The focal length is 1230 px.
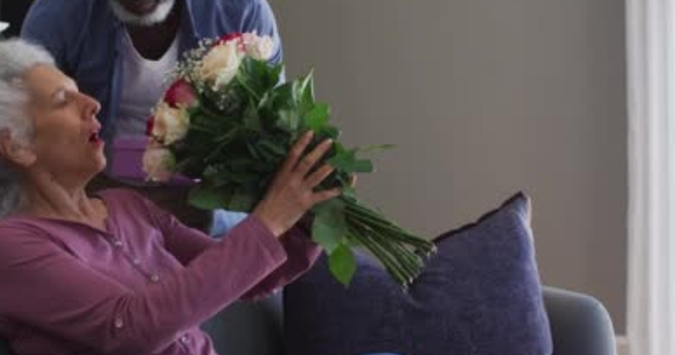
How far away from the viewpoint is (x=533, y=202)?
14.1 ft

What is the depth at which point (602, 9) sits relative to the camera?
4.21 metres

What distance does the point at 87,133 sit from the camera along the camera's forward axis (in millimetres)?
1920

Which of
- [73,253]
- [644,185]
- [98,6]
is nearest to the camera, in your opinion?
[73,253]

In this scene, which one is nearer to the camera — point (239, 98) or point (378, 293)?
point (239, 98)

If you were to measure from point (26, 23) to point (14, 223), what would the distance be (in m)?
0.88

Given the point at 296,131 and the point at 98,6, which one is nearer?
the point at 296,131

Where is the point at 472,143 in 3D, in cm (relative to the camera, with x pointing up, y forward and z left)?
(12, 441, -48)

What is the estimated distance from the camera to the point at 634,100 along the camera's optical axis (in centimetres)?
403

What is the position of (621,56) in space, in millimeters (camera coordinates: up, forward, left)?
(408, 4178, -957)

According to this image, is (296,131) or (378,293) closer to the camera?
(296,131)

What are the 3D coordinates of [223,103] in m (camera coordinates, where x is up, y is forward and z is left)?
(0.11, 1.85, 0.17)

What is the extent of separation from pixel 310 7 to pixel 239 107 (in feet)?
9.69

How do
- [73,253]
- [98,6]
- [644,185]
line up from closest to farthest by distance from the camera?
[73,253], [98,6], [644,185]

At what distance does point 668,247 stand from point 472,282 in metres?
1.57

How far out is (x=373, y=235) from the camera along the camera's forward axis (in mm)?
1920

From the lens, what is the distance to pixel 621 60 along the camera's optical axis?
4.18 meters

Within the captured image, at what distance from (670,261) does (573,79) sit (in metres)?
0.71

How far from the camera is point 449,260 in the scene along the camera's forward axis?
2623mm

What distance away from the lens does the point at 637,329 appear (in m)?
4.03

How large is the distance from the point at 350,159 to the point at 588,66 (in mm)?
2561

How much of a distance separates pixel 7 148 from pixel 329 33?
2.92 meters

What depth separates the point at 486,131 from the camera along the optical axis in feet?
14.4
